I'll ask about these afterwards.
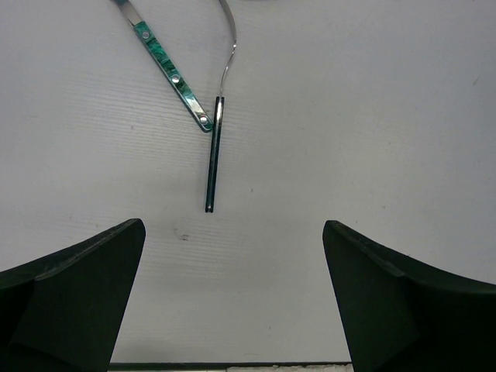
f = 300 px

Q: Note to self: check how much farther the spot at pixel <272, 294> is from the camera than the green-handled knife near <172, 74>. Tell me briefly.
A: The spot at pixel <272, 294> sits 5.2 centimetres further back.
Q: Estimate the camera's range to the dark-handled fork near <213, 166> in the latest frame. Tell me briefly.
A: Somewhere near 30.1 centimetres.
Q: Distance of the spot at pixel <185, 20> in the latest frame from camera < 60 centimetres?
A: Yes
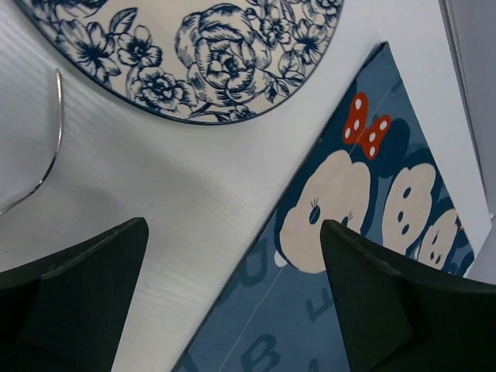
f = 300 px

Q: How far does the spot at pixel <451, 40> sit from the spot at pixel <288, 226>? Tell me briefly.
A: Somewhere around 32.3 centimetres.
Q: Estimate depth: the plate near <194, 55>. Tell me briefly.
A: Looks like 19.1 centimetres.
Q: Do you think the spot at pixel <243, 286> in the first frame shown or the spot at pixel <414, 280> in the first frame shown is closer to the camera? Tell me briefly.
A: The spot at pixel <414, 280> in the first frame shown is in front.
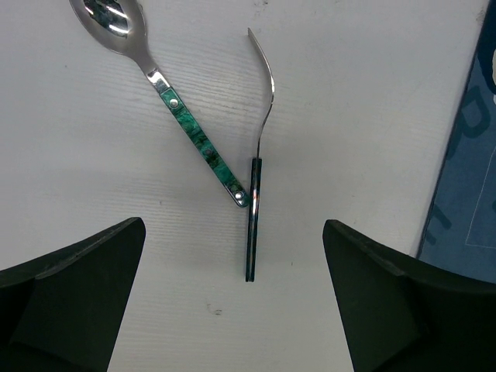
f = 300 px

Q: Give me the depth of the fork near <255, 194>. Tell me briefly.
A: Approximately 26.2 centimetres.
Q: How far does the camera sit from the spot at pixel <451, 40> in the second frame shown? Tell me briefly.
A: Maybe 37.4 centimetres.
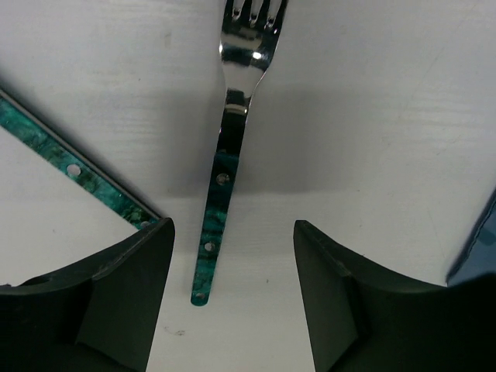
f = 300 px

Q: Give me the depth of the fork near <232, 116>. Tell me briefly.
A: Depth: 13.8 centimetres.
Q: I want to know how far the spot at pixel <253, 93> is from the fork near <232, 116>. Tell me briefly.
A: Approximately 1.4 centimetres.
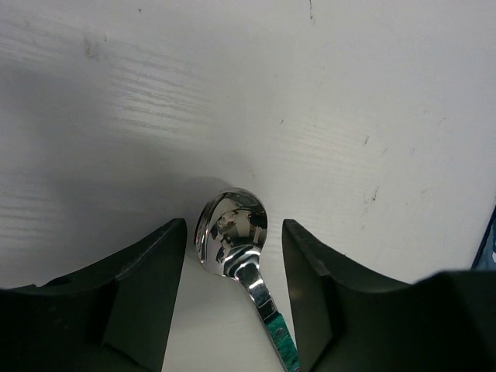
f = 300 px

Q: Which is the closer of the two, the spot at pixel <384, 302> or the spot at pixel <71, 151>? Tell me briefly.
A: The spot at pixel <384, 302> is nearer.
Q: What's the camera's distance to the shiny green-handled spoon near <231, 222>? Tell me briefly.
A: Close to 13.7 centimetres.
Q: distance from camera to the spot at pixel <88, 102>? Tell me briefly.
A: Depth: 11.9 centimetres.
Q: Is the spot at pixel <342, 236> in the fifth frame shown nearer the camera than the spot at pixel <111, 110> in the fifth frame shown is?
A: No
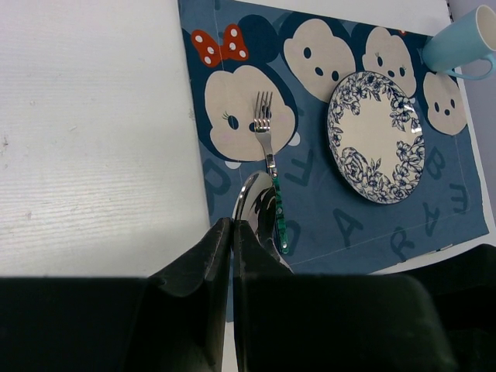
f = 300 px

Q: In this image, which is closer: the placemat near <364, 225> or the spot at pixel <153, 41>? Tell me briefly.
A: The spot at pixel <153, 41> is closer to the camera.
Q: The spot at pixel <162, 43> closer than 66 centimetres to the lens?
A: Yes
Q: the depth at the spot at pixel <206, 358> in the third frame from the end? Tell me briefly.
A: It's roughly 25.3 centimetres from the lens.
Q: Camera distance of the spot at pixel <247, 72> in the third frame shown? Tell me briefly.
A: That's 24.7 centimetres.
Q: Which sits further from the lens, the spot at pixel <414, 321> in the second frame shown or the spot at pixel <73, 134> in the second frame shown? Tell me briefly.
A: I'd go with the spot at pixel <73, 134> in the second frame shown.
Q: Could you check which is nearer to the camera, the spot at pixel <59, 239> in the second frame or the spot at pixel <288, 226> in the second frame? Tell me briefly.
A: It's the spot at pixel <59, 239> in the second frame.
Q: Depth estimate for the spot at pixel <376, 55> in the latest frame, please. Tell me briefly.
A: Maybe 52.6 centimetres.
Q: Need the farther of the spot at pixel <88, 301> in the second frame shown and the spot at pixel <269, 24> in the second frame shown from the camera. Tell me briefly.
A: The spot at pixel <269, 24> in the second frame shown is the more distant one.
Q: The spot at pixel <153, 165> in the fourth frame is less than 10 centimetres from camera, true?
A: No
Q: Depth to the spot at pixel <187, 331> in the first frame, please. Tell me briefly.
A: I'd estimate 31.9 centimetres.
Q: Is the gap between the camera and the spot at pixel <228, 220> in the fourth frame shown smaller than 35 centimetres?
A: Yes
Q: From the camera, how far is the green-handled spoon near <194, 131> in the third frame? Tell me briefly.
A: 24.2 centimetres from the camera.
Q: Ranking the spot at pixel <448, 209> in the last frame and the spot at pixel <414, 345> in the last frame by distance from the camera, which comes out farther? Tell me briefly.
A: Farther: the spot at pixel <448, 209> in the last frame
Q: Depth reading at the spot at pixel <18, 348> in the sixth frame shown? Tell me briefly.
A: It's 2.9 centimetres away.
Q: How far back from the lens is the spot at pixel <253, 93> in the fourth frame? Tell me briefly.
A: 13.7 centimetres or so.
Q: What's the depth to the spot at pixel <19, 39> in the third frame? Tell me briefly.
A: It's about 22.3 centimetres away.
